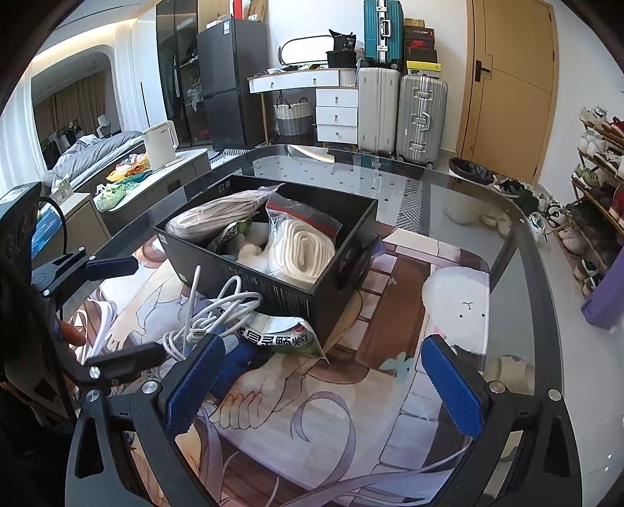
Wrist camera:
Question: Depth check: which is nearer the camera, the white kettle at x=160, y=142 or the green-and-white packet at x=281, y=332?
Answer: the green-and-white packet

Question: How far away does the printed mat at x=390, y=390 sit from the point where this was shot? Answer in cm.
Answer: 15.1 cm

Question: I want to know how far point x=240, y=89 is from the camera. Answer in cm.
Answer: 158.1 cm

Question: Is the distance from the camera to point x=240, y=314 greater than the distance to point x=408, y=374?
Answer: no

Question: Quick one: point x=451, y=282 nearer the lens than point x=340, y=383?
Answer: no

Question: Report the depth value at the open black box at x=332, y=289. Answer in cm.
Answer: 14.9 cm

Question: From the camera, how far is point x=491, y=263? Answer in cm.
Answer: 24.8 cm

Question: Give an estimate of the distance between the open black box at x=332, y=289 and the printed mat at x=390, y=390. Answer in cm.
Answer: 8.6 cm

